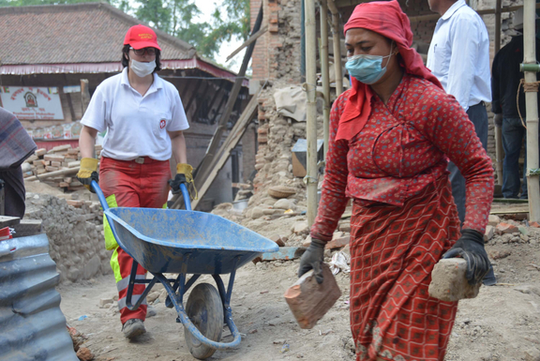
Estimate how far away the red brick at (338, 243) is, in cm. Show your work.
Opposite edges: (325, 246), (349, 239)
Physical size ≈ 23.2 cm
Apparent size = √((349 − 325)² + (246 − 239)²) = 25 px
Focal length ≈ 510 px
Distance from the camera = focal length × physical size / apparent size = 510 × 23.2 / 25 = 473.3 cm
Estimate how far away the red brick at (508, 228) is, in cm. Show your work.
Opposite edges: (496, 230), (518, 227)
Physical size ≈ 18.8 cm
Apparent size = √((518 − 496)² + (230 − 227)²) = 22 px
Distance from the camera = focal length × physical size / apparent size = 510 × 18.8 / 22 = 435.8 cm
